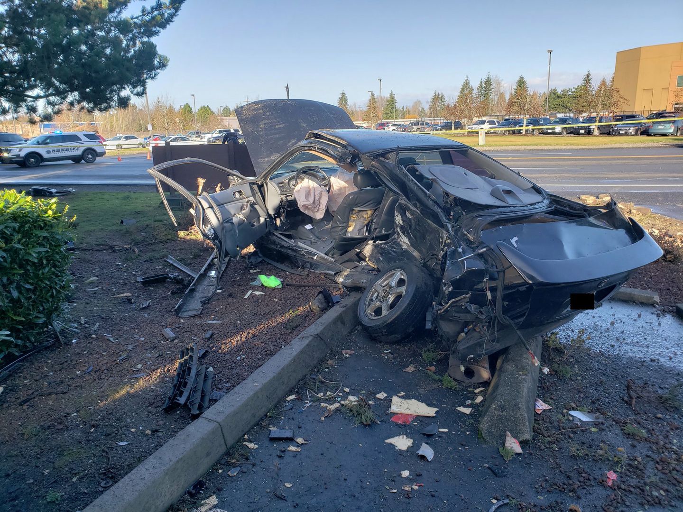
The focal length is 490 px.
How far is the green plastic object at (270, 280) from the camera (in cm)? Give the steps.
Opposite edges: (259, 280), (281, 282)
True size ≈ 26.2 cm
Size in pixels = √((281 − 259)² + (282 − 280)²) = 22 px
Depth = focal length × true size ÷ size in pixels = 490 × 26.2 ÷ 22 = 583.5 cm
